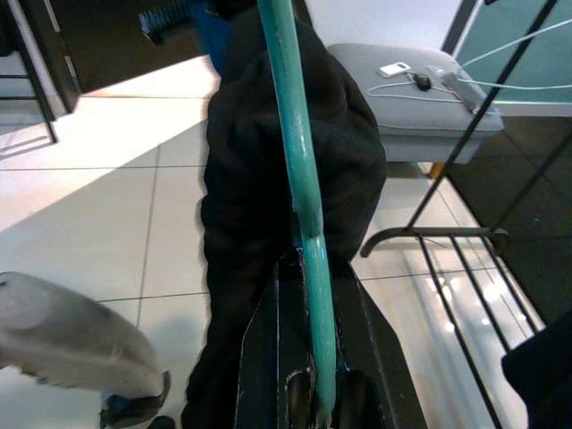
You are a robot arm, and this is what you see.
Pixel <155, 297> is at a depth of 972 millimetres.
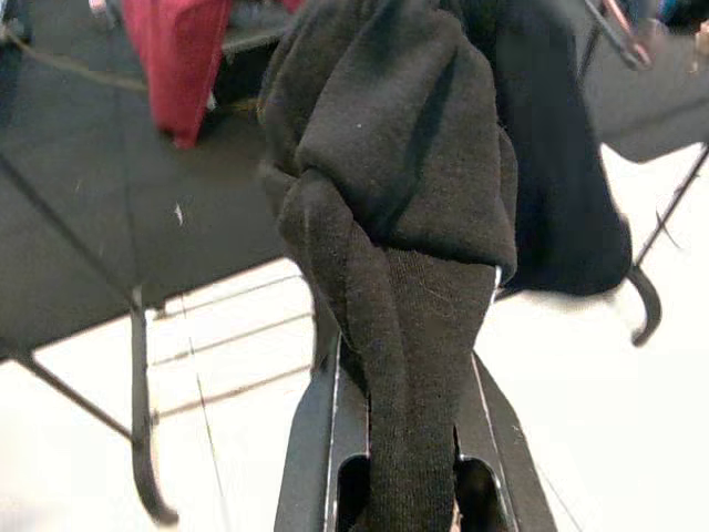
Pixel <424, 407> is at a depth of 68 millimetres.
